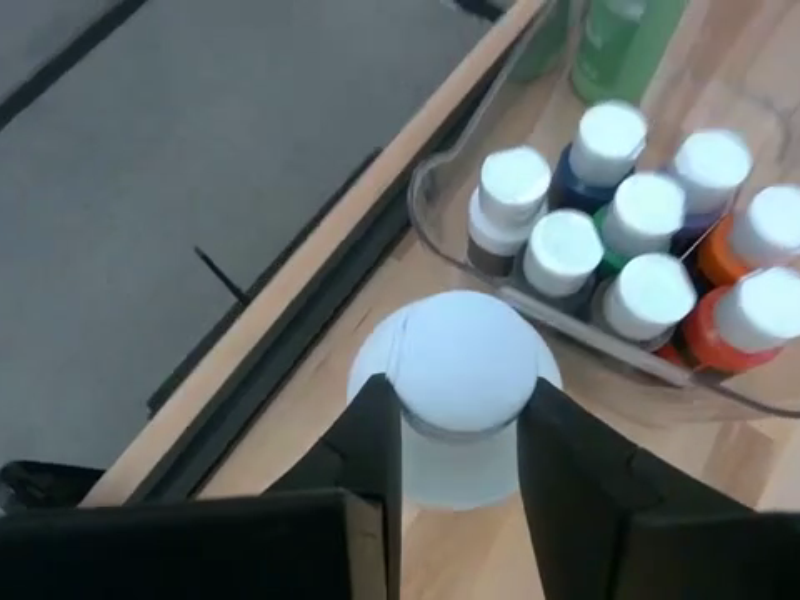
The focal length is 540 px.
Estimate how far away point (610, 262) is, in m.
0.205
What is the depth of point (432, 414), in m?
0.093
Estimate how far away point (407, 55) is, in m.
1.430
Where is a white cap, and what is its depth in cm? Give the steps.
Position in the image: (765, 315)
Edges: (748, 275), (782, 343)
Apparent size = sqrt((782 - 748)**2 + (343 - 275)**2) = 76 px
Actual size ~ 2.6 cm
Depth = focal length * actual size / apparent size = 540 * 2.6 / 76 = 18.5 cm
